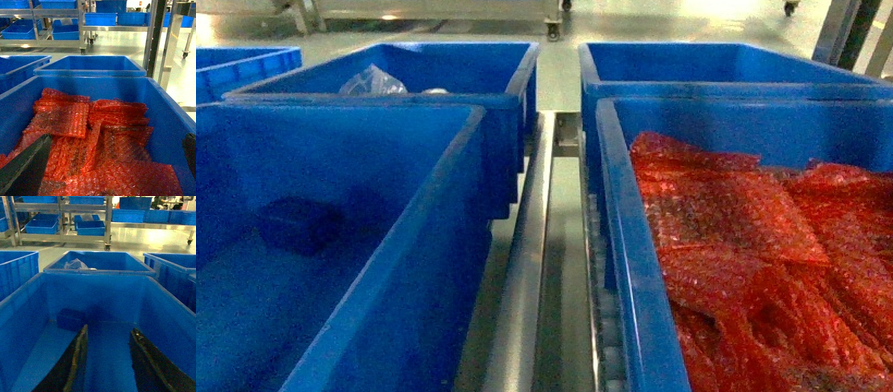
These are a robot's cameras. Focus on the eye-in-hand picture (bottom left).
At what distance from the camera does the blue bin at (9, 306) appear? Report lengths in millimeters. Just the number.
286

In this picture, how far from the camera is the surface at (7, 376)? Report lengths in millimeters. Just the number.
276

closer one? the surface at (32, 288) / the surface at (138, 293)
surface at (32, 288)

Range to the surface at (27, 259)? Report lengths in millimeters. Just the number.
785

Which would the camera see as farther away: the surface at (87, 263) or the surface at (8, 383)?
surface at (87, 263)

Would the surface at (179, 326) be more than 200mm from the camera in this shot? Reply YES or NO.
YES

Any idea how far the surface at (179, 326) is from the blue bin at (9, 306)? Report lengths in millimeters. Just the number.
298

